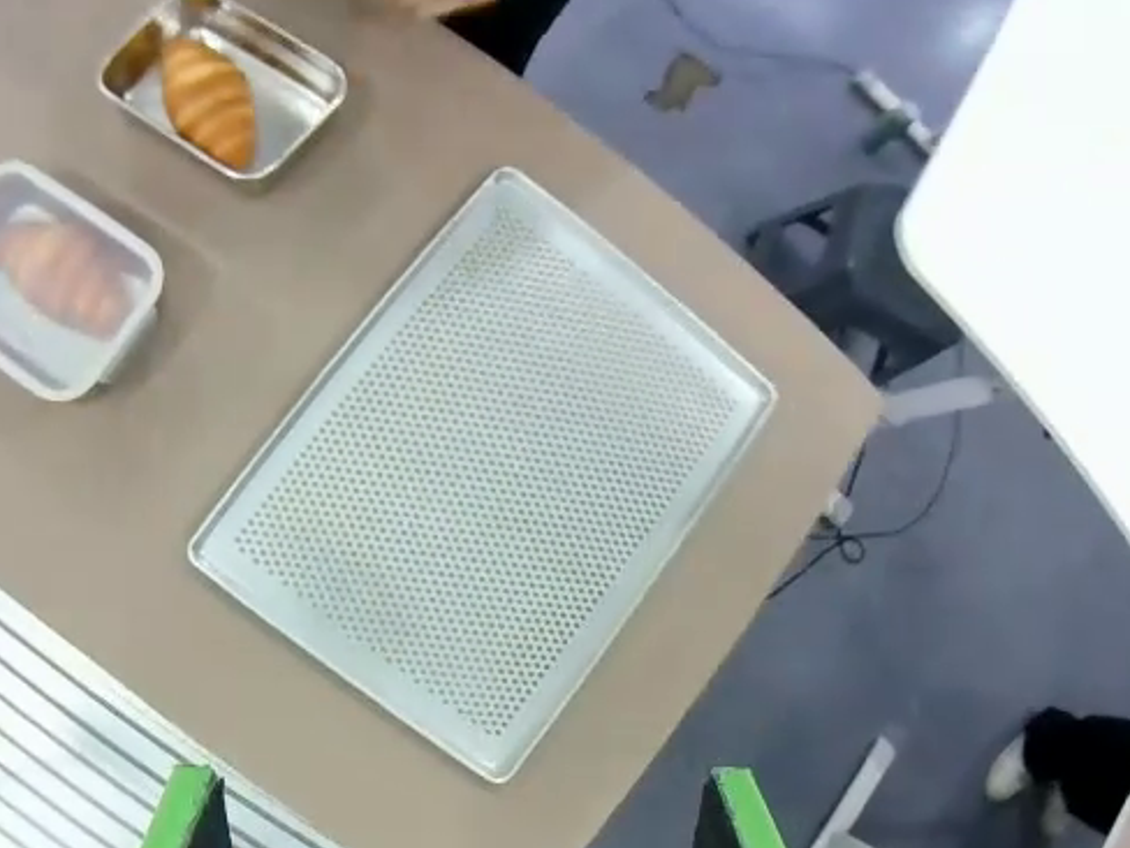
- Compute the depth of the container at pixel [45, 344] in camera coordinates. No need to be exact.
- Depth: 0.59 m.
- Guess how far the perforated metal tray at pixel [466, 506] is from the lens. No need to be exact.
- Maybe 0.65 m.
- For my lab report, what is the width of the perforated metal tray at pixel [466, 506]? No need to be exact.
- The perforated metal tray at pixel [466, 506]: about 0.31 m.
